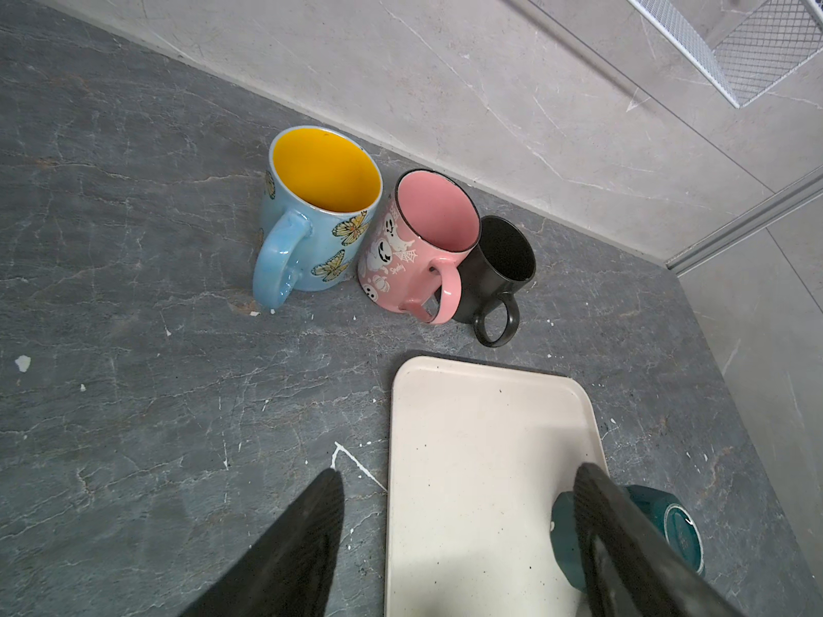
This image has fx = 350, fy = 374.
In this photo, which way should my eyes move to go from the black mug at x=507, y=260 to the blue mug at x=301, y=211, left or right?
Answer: left
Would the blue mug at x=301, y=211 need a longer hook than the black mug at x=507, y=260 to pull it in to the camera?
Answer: no
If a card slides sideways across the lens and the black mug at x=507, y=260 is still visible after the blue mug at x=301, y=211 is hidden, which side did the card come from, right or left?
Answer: left
